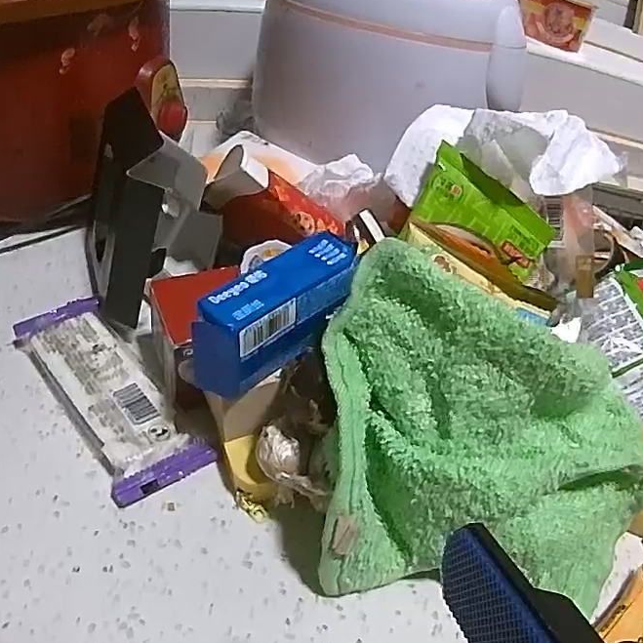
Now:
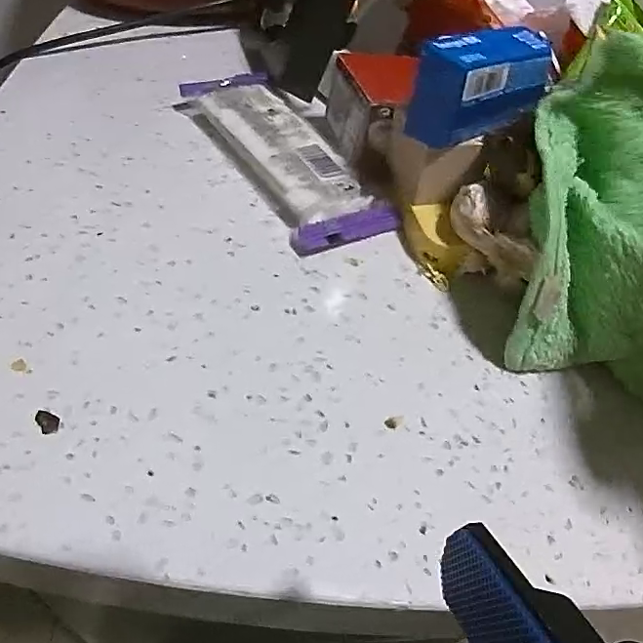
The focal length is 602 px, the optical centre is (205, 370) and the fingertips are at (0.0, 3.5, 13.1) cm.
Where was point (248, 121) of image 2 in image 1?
[71, 365]
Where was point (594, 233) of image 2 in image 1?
[392, 464]
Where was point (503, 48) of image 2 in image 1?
[290, 280]
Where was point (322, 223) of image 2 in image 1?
[136, 475]
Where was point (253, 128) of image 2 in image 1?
[75, 373]
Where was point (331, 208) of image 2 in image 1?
[144, 457]
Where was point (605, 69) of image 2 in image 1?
[384, 296]
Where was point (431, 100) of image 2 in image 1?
[211, 360]
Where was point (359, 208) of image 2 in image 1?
[174, 450]
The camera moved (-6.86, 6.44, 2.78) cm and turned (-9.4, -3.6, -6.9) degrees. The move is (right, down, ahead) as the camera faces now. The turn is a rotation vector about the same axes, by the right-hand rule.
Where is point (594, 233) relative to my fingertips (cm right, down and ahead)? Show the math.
Same point in image 1: (392, 464)
Lens distortion: too large to triangulate
Estimated depth ≈ 19.3 cm
Right of the camera ≈ 15.1 cm
Down from the camera ≈ -5.3 cm
Offset = (right, down, depth) − fingertips = (15.1, -5.3, 19.3) − (0.0, 3.5, 13.1) = (15.1, -8.8, 6.2) cm
Between the fingers? no
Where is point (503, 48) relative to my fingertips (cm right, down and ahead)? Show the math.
Same point in image 1: (290, 280)
Lens distortion: too large to triangulate
Estimated depth ≈ 20.3 cm
Right of the camera ≈ 12.5 cm
Down from the camera ≈ -13.5 cm
Offset = (right, down, depth) − fingertips = (12.5, -13.5, 20.3) − (0.0, 3.5, 13.1) = (12.5, -17.0, 7.2) cm
Between the fingers? no
